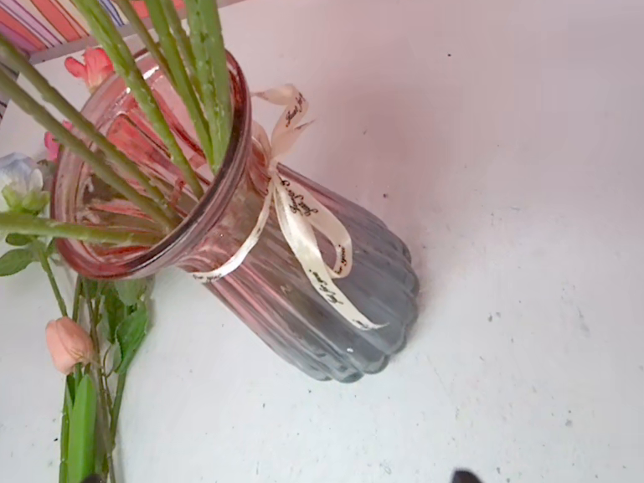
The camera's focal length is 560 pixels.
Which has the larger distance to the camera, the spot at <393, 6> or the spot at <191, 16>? spot at <393, 6>
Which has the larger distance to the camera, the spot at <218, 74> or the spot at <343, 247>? spot at <343, 247>
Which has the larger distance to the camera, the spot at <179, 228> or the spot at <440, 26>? spot at <440, 26>
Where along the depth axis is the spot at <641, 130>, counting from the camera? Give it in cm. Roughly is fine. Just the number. 35
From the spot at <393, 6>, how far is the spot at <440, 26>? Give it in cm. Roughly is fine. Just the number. 5
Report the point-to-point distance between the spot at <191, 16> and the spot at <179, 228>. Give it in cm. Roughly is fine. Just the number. 7
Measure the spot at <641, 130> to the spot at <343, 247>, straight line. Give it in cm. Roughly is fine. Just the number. 21
